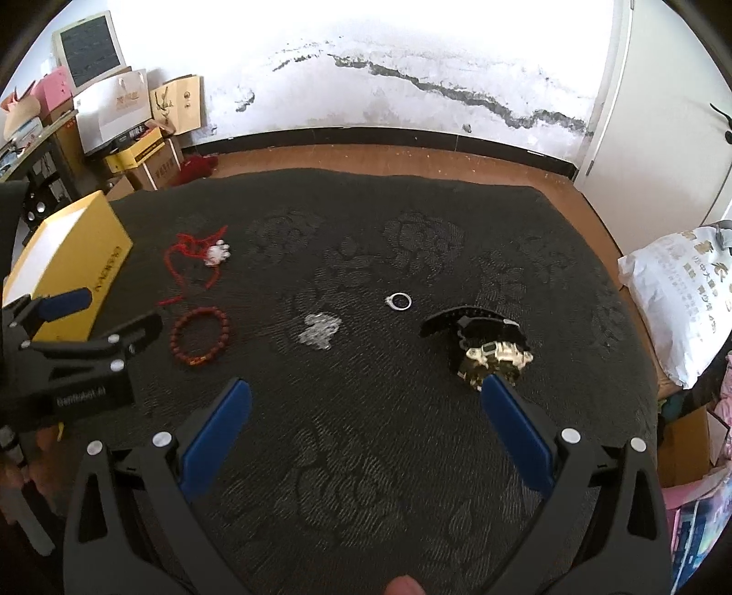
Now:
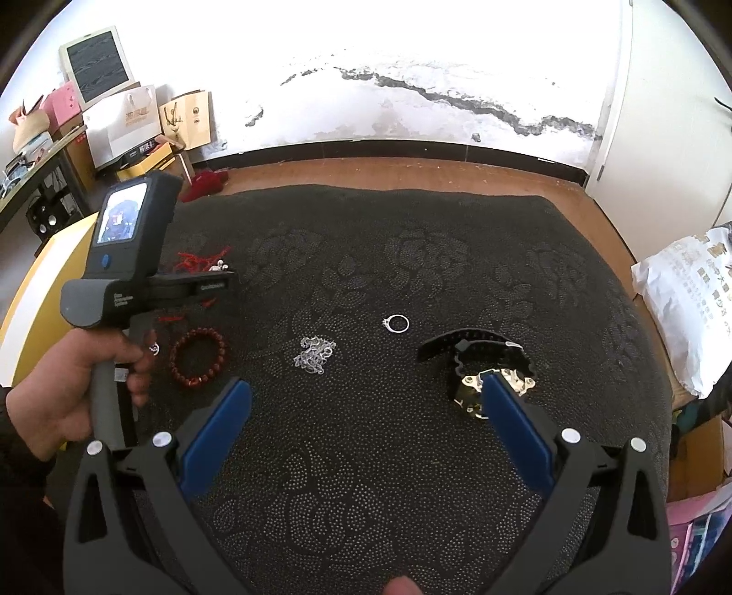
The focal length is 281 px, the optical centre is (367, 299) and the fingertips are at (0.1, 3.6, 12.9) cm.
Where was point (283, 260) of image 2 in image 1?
[284, 240]
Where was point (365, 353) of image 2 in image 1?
[369, 329]
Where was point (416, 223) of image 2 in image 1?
[413, 207]
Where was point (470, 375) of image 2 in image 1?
[474, 348]
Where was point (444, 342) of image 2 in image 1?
[446, 318]
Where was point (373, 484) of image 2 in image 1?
[382, 457]
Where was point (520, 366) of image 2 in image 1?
[518, 341]
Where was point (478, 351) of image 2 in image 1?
[479, 327]
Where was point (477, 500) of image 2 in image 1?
[481, 470]
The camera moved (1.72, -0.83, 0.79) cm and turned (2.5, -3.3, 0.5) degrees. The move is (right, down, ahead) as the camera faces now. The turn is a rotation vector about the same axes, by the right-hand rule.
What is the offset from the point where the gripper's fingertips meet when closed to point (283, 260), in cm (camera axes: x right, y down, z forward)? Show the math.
In image 1: (284, 240)
Lens distortion: small
Corrected for the turn = (284, 240) rotated by (-2.5, 3.3, -0.5) degrees = (301, 254)
Disparity in x = 301 - 283 = 18 px
Pixels from centre = 301 - 367 = -66 px
Depth = (focal length * move right - pixels from centre * move ahead) / disparity = (281 * 1.72 - (-66) * 0.79) / 18 = (483.32 - (-52.14)) / 18 = 535.46 / 18 = 29.7 cm
Right of the camera ~ -9.3 cm
Down from the camera ~ -4.3 cm
Offset = (right, down, depth) - fingertips = (-9.3, -4.3, 29.7) - (0.1, 3.6, 12.9) = (-9.4, -7.9, 16.8) cm
Between the fingers? no
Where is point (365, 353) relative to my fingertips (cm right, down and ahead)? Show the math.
In image 1: (369, 329)
Lens distortion: small
Corrected for the turn = (369, 329) rotated by (-2.5, 3.3, -0.5) degrees = (386, 341)
Disparity in x = 386 - 365 = 21 px
Pixels from centre = 386 - 367 = 19 px
Depth = (focal length * move right - pixels from centre * move ahead) / disparity = (281 * 1.72 - 19 * 0.79) / 21 = (483.32 - 15.01) / 21 = 468.31 / 21 = 22.3 cm
Right of the camera = (x - centre x) * depth / focal length = (365 - 367) * 22.3 / 281 = -0.2 cm
Down from the camera = (y - centre y) * depth / focal length = (353 - 299) * 22.3 / 281 = 4.3 cm
Offset = (right, down, depth) - fingertips = (-0.2, 4.3, 22.3) - (0.1, 3.6, 12.9) = (-0.3, 0.7, 9.4) cm
Between the fingers? no
